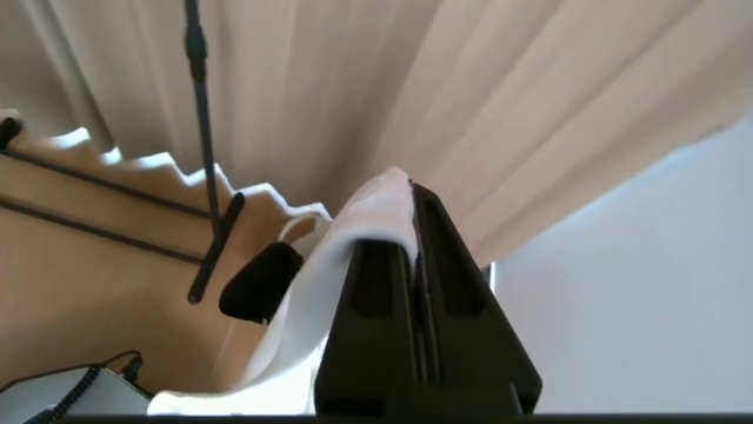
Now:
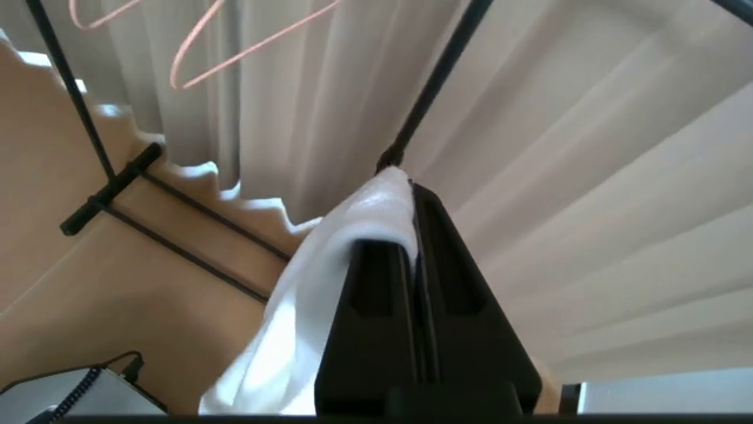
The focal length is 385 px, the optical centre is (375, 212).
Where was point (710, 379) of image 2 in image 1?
[575, 221]
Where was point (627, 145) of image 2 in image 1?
out of view
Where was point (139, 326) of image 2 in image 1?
[34, 302]
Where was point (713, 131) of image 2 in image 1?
out of view
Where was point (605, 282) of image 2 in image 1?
[467, 150]
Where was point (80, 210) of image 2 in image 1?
out of view
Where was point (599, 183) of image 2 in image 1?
[418, 41]
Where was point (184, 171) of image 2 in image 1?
[54, 143]
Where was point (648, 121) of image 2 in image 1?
out of view
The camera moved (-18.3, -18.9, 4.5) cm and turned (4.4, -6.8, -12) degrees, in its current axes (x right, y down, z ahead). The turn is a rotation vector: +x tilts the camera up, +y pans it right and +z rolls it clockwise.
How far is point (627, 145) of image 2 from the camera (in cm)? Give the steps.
Same point in image 1: out of view, so can't triangulate
Depth ≈ 63.5 cm
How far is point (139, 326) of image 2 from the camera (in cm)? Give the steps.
Same point in image 1: (34, 302)
Lens distortion: too large to triangulate
Depth ≈ 112.4 cm
